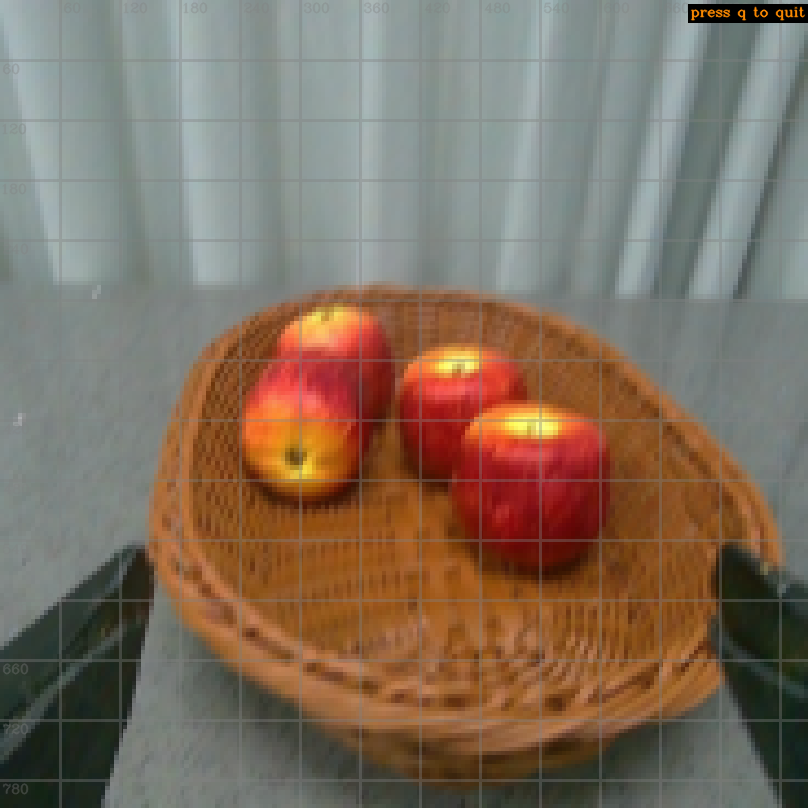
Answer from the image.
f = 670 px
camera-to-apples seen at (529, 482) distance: 27.4 centimeters
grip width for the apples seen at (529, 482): 6.6 centimeters
